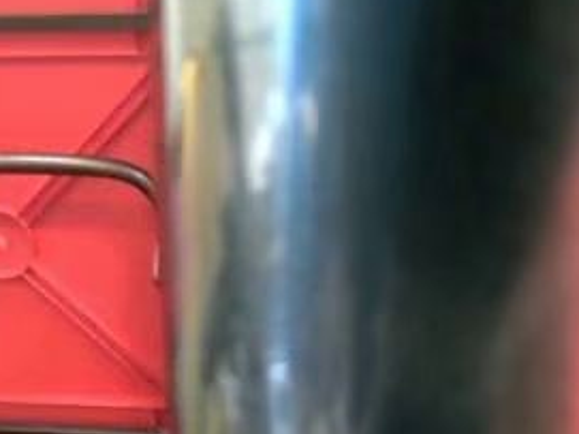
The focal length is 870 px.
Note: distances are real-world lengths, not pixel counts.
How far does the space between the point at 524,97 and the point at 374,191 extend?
0.013 m

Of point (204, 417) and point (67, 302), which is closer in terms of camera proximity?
point (204, 417)

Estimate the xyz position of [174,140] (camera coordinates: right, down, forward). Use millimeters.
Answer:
(-10, -6, 73)

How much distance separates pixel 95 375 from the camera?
2.781 feet

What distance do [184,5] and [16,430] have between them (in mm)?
872

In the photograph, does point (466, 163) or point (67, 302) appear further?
point (67, 302)

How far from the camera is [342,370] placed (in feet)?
0.225

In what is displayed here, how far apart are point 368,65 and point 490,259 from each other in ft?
0.057

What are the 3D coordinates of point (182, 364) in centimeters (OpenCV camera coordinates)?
(-1.0, 1.3, 7.8)

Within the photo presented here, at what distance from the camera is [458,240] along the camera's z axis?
0.221ft

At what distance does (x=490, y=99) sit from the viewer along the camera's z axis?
0.216 feet

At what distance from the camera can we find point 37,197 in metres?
0.786

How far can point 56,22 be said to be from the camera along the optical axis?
73.4 centimetres

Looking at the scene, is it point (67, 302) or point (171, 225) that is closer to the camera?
point (171, 225)

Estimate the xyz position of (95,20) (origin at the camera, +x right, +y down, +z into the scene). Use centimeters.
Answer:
(-16.6, -16.7, 73.2)

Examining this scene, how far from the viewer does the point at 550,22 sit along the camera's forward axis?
0.215 feet

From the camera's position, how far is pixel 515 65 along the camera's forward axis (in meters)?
0.066

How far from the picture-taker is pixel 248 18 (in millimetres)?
66
